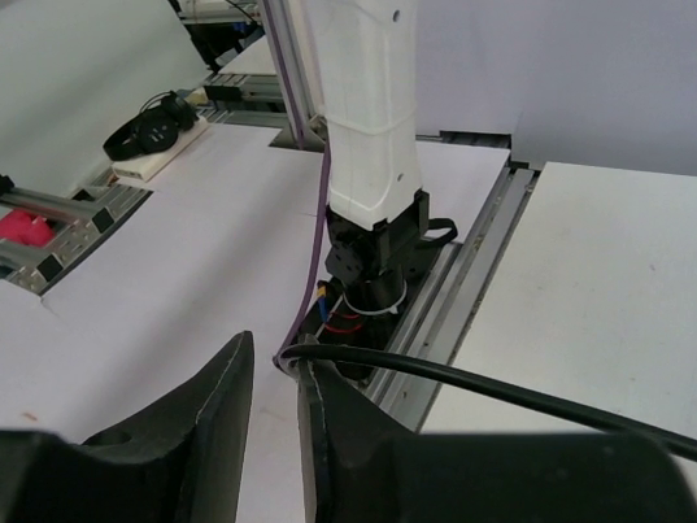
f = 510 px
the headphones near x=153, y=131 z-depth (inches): 32
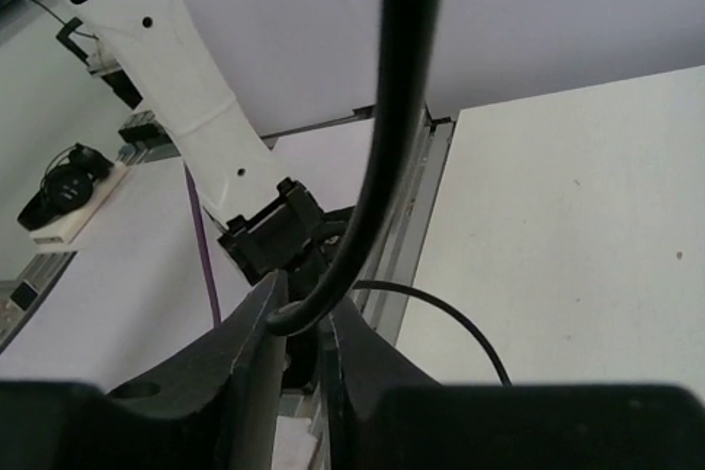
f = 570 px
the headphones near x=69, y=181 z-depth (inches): 34
